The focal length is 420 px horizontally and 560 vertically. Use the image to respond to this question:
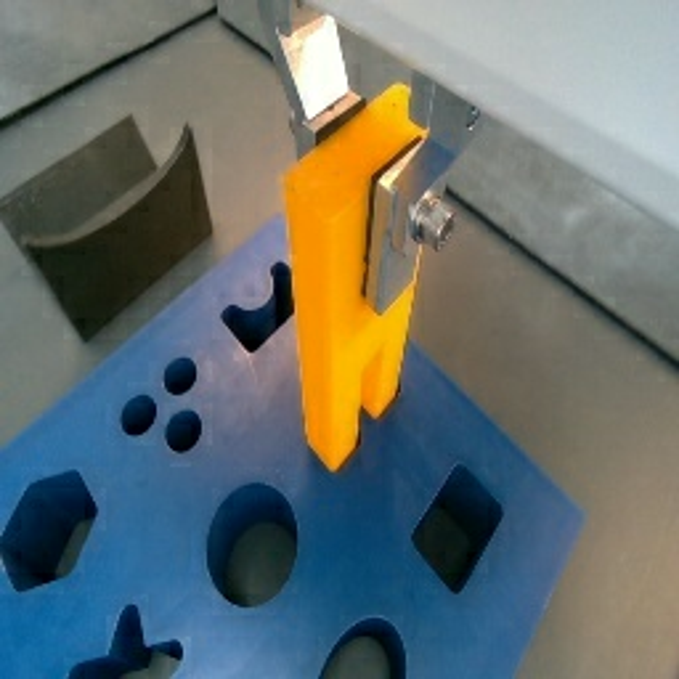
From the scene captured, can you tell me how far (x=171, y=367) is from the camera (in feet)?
0.78

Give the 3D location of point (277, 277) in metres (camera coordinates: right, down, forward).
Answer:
(-0.036, -0.032, 0.276)

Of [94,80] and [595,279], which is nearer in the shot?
[595,279]

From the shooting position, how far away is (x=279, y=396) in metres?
0.23

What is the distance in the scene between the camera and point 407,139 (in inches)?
4.89

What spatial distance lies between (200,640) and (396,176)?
0.533ft

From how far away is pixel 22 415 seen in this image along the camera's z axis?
0.27m

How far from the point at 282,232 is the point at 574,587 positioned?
0.24 m

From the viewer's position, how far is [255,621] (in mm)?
180

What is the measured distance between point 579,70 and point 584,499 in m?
0.26

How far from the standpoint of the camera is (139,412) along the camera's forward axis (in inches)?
9.08

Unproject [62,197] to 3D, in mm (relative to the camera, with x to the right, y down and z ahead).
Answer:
(-217, -88, 332)

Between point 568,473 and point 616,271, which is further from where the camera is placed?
point 616,271

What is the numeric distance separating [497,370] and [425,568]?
145 millimetres

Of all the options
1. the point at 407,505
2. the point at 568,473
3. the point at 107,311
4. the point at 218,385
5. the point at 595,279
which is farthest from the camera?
the point at 595,279

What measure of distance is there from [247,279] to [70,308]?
0.407 feet

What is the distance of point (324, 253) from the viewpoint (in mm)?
117

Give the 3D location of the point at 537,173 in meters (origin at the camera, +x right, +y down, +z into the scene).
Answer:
(0.169, -0.104, 0.339)

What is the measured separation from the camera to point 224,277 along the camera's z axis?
0.26 meters

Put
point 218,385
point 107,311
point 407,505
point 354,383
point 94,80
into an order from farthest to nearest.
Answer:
point 94,80 → point 107,311 → point 218,385 → point 407,505 → point 354,383

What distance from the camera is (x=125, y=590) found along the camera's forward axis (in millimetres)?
183

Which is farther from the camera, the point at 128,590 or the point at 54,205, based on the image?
the point at 54,205

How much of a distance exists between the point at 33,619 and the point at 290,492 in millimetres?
117
